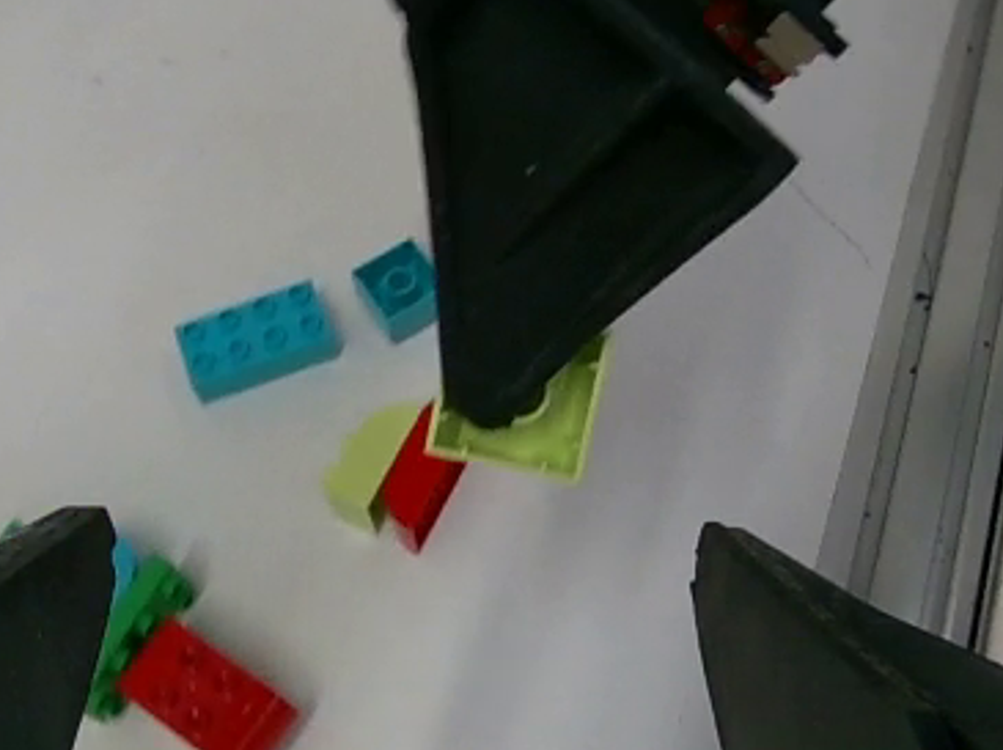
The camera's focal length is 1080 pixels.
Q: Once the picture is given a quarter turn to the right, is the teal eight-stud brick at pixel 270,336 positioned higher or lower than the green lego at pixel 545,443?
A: higher
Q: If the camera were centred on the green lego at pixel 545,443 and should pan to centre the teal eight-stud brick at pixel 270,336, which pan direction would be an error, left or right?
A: right
